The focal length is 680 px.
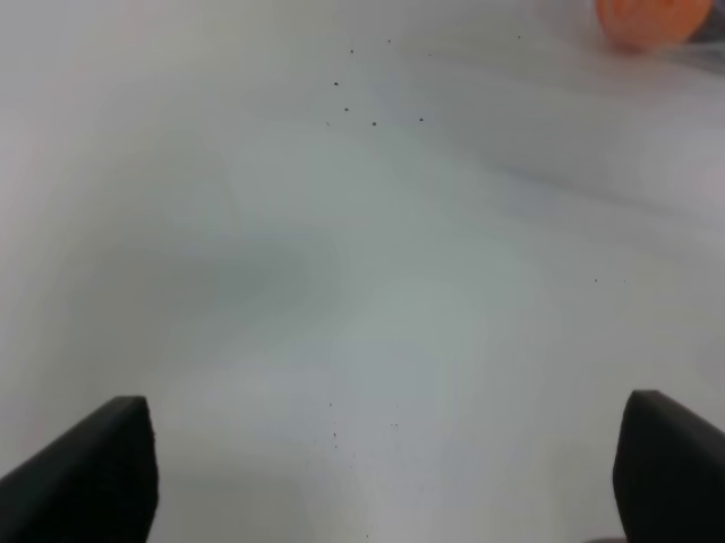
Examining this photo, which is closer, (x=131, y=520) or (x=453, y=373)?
(x=131, y=520)

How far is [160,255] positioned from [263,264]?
0.065 metres

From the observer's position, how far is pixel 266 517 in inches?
13.53

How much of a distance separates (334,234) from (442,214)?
2.89 inches

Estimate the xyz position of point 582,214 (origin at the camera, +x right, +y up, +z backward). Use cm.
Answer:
(14.2, 4.1, -45.9)

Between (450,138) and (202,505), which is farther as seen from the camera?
(450,138)

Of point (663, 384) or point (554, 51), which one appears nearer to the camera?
point (663, 384)

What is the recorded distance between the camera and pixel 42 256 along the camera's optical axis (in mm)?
429

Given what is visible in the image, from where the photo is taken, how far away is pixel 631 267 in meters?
0.434

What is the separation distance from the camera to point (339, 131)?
19.24 inches

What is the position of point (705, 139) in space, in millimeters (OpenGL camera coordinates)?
(243, 98, -500)

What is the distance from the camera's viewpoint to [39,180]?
18.08 inches

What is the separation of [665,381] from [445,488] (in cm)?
14.0

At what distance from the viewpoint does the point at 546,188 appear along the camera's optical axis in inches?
18.55

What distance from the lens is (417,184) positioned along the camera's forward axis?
46.9cm

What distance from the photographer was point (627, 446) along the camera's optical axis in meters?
0.109

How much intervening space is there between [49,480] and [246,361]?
0.991 ft

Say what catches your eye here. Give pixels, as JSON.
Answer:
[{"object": "orange produce", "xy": [651, 19]}]
